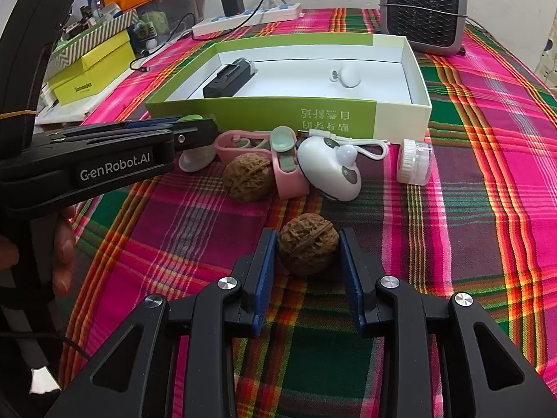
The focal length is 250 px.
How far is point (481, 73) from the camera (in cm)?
23.8
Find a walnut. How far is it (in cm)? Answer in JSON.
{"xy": [308, 243], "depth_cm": 10.7}
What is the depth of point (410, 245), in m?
0.12
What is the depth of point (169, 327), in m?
0.06
